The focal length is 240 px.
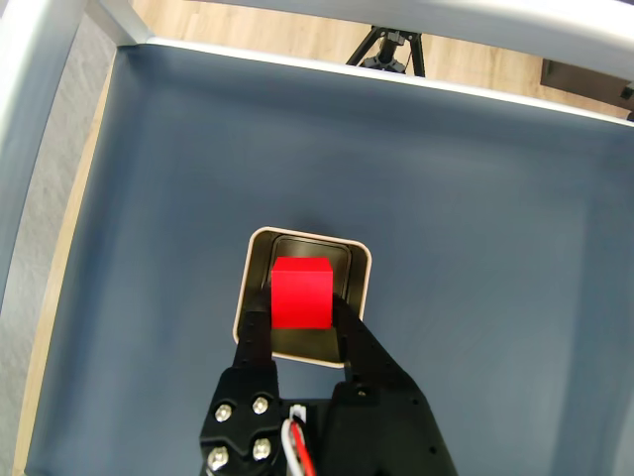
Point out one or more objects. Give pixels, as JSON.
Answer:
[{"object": "red cube", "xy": [302, 292]}, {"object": "container", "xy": [256, 256]}, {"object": "tripod", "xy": [388, 45]}]

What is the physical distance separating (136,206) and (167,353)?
138 millimetres

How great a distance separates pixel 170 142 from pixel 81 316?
178 mm

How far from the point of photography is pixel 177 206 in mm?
228

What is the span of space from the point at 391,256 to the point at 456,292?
2.54 inches

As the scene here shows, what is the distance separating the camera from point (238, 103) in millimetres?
225

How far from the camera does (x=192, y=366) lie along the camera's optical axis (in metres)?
0.222

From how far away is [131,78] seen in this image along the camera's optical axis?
221mm

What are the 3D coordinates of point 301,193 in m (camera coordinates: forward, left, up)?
(0.223, 0.008, 0.040)

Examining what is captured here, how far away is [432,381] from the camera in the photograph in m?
0.211

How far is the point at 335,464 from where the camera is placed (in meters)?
0.062

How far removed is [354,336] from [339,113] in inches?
7.71

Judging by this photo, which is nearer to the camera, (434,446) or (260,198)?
(434,446)

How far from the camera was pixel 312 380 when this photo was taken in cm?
22.1

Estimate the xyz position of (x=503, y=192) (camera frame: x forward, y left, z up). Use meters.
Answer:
(0.217, -0.173, 0.040)

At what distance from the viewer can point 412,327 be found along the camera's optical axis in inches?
8.44

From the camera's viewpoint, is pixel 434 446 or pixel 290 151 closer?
pixel 434 446
